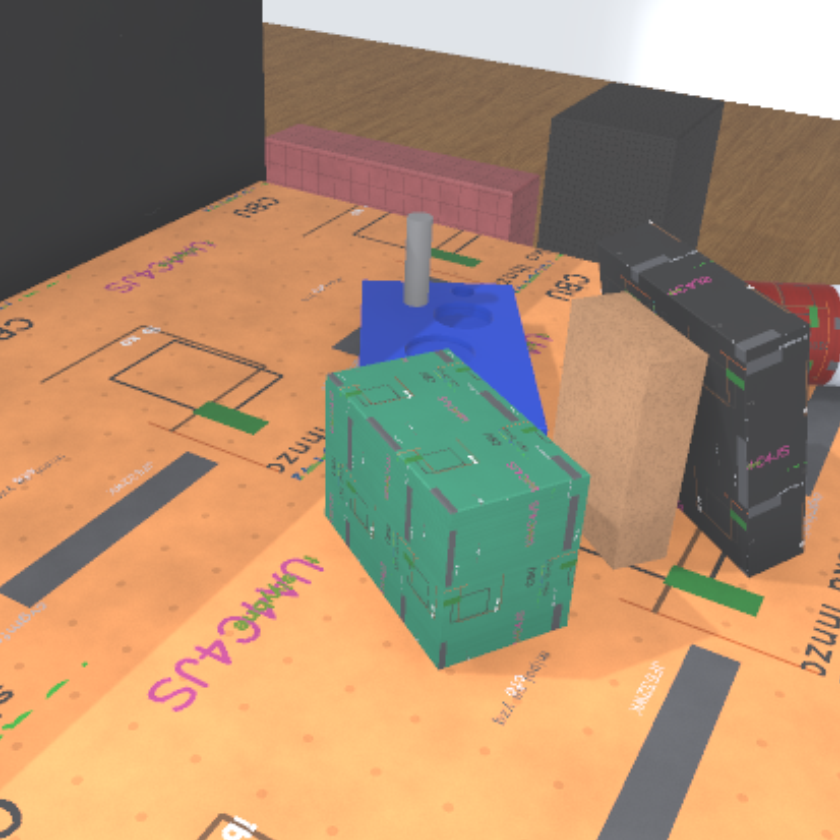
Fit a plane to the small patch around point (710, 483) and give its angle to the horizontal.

76°

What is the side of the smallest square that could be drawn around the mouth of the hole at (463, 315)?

42 millimeters

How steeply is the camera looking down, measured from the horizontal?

32°

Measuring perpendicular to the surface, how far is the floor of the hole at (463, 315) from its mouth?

10 millimeters

